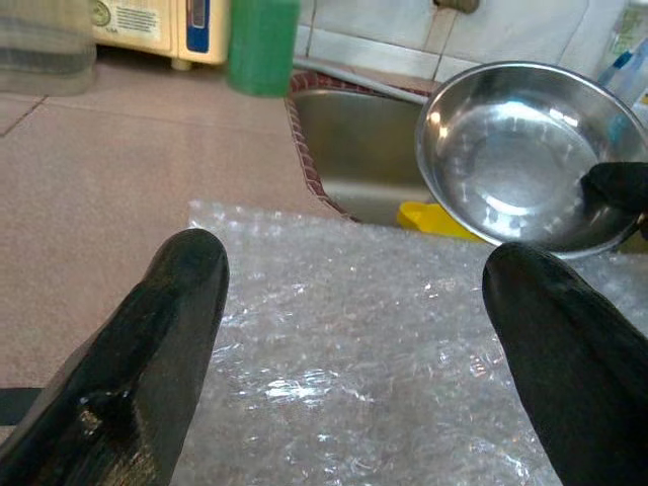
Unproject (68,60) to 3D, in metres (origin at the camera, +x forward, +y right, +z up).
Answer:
(0.296, -0.190, 0.136)

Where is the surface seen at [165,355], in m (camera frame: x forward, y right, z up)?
(0.064, -0.025, -0.017)

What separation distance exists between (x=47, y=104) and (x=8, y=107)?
0.88 inches

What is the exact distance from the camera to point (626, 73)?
1.781 feet

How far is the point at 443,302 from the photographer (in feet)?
0.607

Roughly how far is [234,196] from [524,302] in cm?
19.1

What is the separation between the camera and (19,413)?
123 millimetres

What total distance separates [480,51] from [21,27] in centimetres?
55.4

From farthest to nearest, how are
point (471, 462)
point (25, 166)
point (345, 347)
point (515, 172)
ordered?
point (515, 172) → point (25, 166) → point (345, 347) → point (471, 462)

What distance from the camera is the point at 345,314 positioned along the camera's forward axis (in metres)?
0.167

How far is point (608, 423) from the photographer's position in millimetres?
61

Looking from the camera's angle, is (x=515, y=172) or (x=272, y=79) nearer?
(x=515, y=172)

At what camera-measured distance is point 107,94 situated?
31.6 centimetres

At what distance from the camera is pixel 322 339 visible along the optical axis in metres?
0.155

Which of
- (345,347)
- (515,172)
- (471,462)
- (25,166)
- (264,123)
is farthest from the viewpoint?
(264,123)

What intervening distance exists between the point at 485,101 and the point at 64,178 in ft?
0.949

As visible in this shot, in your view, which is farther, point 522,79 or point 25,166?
point 522,79

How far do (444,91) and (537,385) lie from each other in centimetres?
26.2

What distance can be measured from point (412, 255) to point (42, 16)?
0.974 feet

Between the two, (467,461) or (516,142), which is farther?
(516,142)

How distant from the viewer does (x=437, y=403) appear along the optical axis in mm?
144

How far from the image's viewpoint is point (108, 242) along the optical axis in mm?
188

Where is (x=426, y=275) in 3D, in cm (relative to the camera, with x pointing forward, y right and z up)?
(19.7, 4.8, -1.5)
